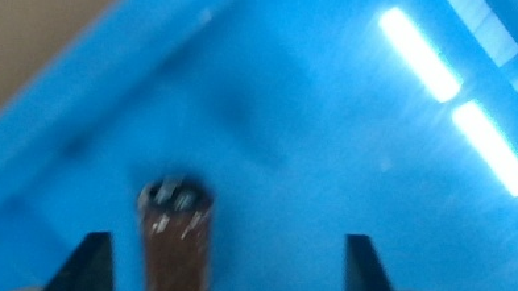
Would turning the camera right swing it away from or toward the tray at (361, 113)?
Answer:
toward
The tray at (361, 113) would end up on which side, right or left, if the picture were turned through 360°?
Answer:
right
